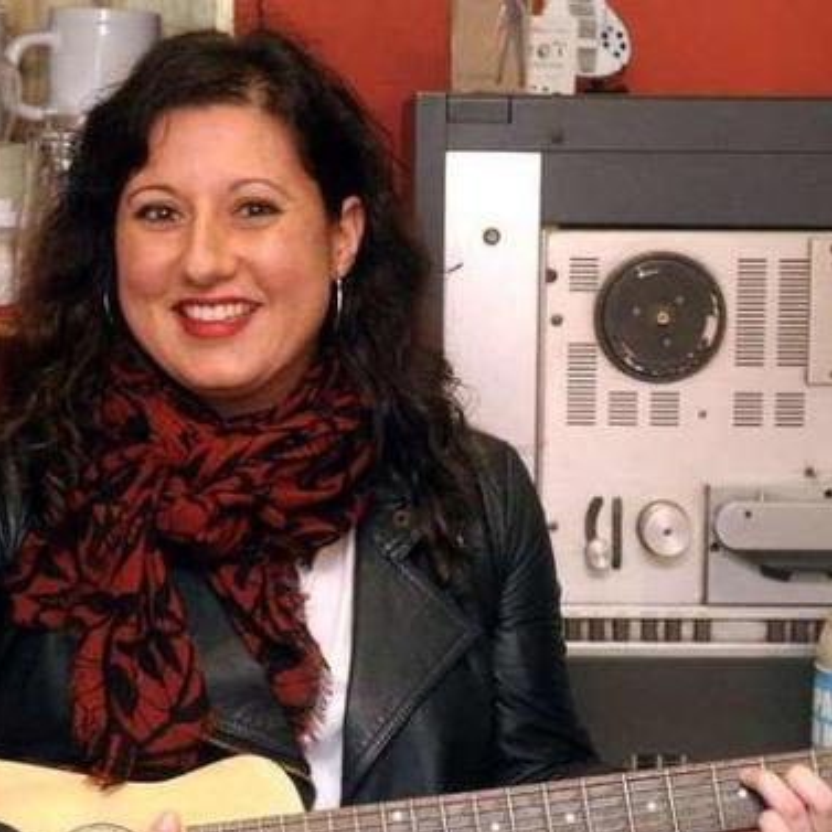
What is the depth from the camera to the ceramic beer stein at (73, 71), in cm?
205.7
